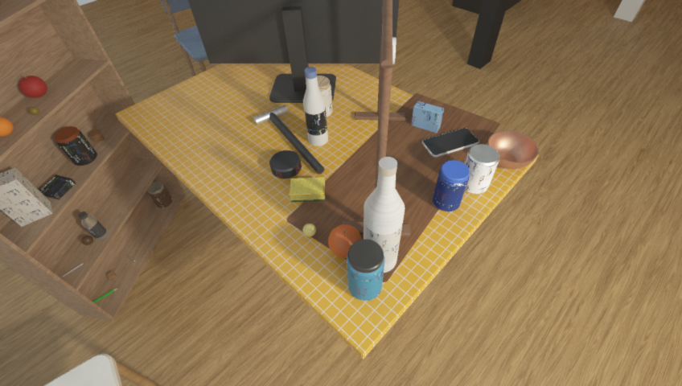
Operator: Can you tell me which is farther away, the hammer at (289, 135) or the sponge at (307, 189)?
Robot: hammer
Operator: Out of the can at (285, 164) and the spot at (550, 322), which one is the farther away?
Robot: spot at (550, 322)
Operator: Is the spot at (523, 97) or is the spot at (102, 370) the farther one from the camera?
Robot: spot at (523, 97)
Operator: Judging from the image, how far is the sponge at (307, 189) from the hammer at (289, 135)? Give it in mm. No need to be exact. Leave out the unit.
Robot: 231
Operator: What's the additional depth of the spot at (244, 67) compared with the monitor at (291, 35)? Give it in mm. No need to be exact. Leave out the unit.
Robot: 286
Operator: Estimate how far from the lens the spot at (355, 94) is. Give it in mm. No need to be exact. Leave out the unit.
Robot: 1229
